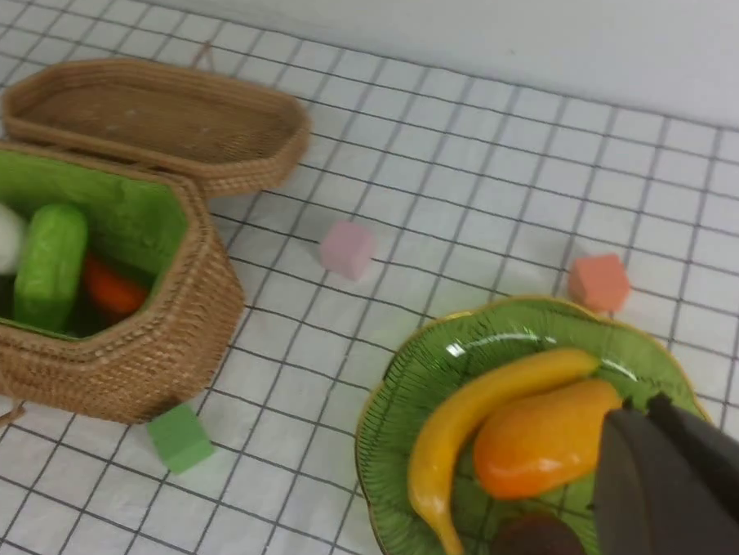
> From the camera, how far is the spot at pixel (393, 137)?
0.752 m.
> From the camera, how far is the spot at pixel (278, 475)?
0.579 m.
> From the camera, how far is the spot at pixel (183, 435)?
0.562 m.
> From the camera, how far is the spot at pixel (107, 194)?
0.609 m.
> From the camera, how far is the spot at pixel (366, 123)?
0.767 m.
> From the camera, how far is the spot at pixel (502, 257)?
0.663 m.
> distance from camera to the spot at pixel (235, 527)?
0.562 m.
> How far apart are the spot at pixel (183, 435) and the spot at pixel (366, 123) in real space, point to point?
0.374 m.
